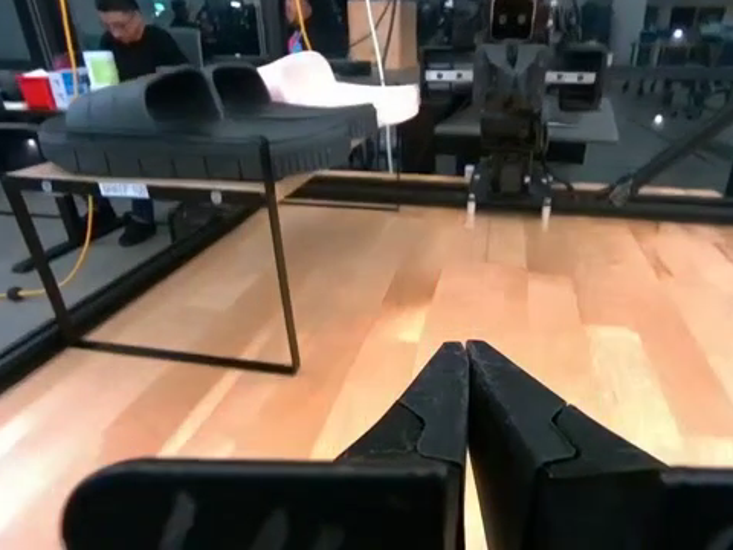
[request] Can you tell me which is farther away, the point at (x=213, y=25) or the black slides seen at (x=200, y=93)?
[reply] point at (x=213, y=25)
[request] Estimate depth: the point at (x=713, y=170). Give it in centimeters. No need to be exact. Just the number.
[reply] 324
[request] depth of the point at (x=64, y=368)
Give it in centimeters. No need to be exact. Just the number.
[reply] 41
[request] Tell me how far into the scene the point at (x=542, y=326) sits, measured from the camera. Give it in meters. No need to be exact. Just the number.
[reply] 0.43
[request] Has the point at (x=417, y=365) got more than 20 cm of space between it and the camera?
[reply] Yes.
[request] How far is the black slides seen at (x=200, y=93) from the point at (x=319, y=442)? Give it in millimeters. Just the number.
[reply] 278
